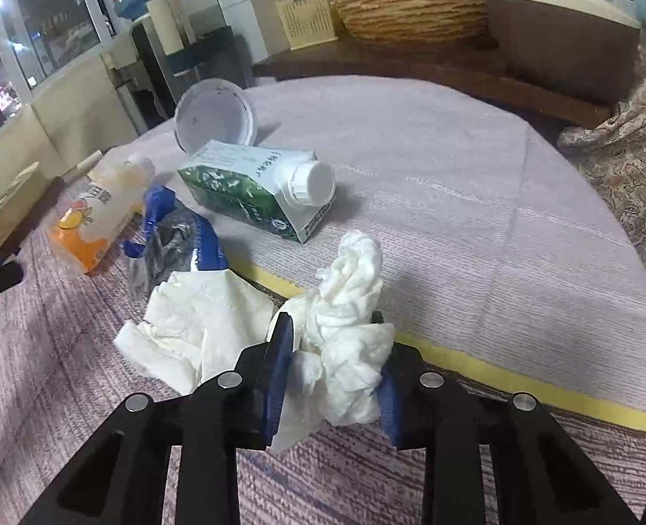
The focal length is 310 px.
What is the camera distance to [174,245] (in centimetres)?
18.1

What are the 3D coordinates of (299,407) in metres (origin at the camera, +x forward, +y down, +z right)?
(0.103, 0.051, -0.008)

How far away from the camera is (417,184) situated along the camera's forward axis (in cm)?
22.1

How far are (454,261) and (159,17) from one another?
0.84 m

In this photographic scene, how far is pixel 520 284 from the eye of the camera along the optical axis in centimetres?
15.1

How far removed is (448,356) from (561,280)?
84 mm

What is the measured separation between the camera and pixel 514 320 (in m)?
0.14

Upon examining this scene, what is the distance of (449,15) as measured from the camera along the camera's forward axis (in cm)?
36.6

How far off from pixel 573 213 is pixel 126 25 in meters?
1.32

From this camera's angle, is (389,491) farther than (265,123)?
No

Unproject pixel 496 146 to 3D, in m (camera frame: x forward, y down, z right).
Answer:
(0.227, -0.098, 0.150)

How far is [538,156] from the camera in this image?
0.21m

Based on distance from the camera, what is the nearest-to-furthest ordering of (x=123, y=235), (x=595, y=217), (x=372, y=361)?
(x=372, y=361) → (x=595, y=217) → (x=123, y=235)

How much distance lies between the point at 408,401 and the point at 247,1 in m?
0.91

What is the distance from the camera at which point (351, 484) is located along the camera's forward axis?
11.4cm

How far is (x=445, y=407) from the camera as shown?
0.07 m

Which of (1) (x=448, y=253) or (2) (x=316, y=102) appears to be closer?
(1) (x=448, y=253)

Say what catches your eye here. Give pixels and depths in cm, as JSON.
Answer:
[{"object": "crumpled tissue", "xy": [347, 320], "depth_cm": 10.6}, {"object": "flatter tissue", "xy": [197, 320], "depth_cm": 14.4}]
